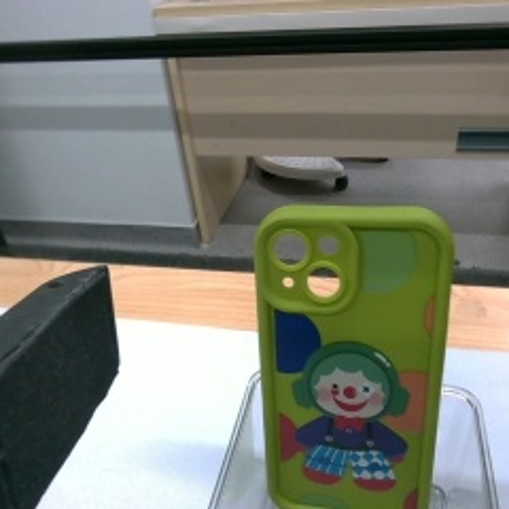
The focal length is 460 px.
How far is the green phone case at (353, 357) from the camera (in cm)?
18.9
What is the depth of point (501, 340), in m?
0.34
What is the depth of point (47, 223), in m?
1.69
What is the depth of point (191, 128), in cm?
139.8
